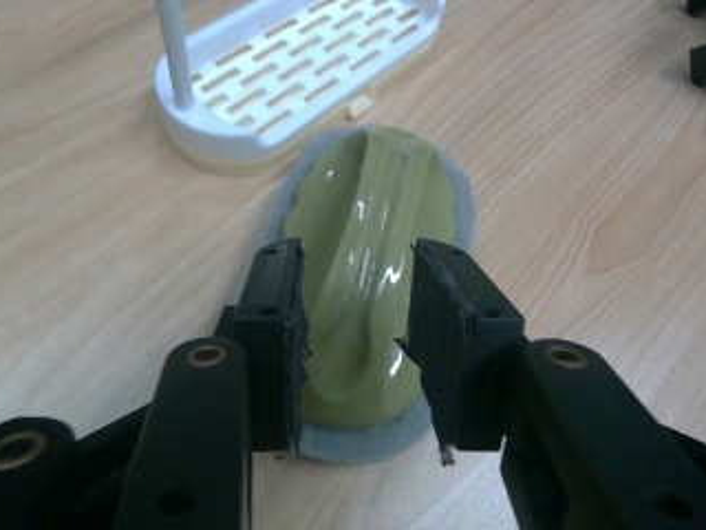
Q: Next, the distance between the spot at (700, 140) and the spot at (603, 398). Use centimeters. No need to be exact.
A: 27 centimeters
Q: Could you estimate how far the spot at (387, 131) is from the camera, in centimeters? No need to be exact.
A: 18 centimeters
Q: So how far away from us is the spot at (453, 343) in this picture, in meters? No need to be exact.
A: 0.08 meters
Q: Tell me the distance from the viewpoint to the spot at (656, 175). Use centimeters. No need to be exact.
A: 25 centimeters
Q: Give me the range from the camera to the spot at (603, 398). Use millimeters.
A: 65 millimeters
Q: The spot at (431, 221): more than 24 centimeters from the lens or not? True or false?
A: false
